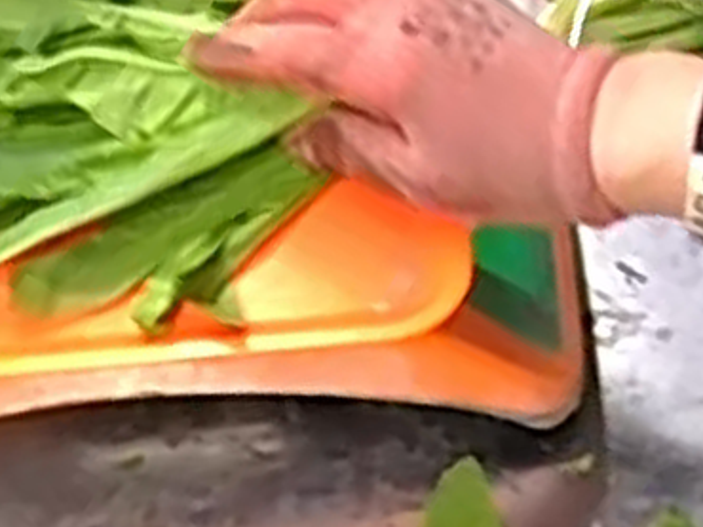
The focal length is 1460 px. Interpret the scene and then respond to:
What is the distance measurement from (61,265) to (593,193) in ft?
0.598

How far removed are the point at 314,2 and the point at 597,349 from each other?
0.203 metres

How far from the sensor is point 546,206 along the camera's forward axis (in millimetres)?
469

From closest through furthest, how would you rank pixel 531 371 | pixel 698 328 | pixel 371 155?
pixel 371 155 → pixel 531 371 → pixel 698 328

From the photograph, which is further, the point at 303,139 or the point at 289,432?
the point at 289,432

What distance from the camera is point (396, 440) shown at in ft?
1.950

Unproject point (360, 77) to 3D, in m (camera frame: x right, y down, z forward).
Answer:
(0.003, -0.061, 0.481)

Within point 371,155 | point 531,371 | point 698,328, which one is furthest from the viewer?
point 698,328

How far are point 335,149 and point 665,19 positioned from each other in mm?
236

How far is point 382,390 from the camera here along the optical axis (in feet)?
1.828

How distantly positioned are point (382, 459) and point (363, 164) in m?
0.144

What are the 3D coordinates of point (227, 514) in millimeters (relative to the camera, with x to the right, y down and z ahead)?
(-48, 98, 591)

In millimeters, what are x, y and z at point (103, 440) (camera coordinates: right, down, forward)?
(-99, 71, 612)

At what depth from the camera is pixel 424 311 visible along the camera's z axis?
496 millimetres

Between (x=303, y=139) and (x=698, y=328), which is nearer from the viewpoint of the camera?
(x=303, y=139)

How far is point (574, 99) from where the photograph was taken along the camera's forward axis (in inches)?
18.03

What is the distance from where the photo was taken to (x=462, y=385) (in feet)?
1.819

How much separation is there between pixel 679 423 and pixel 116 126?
0.254m

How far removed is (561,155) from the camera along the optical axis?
1.513 feet

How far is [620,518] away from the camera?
56.8cm

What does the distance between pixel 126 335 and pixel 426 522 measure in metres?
0.147

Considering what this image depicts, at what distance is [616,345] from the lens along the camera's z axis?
0.618 meters

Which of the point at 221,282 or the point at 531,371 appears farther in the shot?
the point at 531,371
